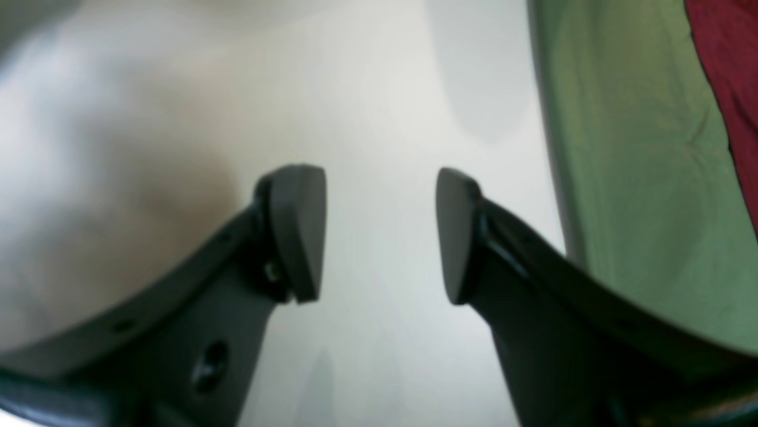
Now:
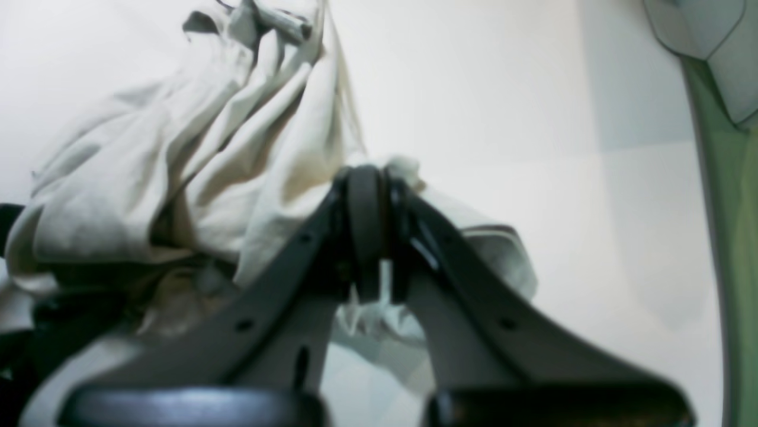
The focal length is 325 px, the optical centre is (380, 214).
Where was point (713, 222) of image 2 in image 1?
[537, 36]
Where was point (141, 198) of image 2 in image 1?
out of view
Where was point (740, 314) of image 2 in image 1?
[560, 119]
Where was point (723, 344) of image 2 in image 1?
[544, 150]
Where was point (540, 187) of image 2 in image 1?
[358, 34]
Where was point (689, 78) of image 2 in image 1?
out of view
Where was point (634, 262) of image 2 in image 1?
[460, 93]
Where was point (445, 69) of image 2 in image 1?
out of view
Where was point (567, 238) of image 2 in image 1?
[392, 84]
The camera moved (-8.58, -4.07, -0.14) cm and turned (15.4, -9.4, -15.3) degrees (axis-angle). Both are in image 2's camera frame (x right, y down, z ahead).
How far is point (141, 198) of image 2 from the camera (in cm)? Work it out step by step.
Same point in image 1: out of view, so can't triangulate
Depth ≈ 17.1 cm
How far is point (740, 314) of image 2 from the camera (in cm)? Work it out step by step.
Same point in image 1: (560, 119)
Lens distortion: too large to triangulate
Depth ≈ 25.8 cm
